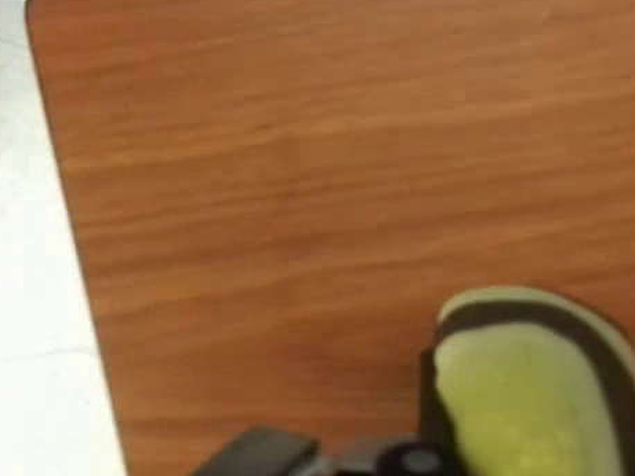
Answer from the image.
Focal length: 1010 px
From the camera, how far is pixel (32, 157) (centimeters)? Its depth is about 119.1 centimeters.
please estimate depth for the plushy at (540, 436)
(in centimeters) Close to 13.0 centimeters.
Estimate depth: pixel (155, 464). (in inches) 13.2 inches, roughly.
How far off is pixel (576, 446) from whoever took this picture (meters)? Depth: 0.128 meters.
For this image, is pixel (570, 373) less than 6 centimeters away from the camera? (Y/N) N
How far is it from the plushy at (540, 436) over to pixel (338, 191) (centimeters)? 17.6 centimeters
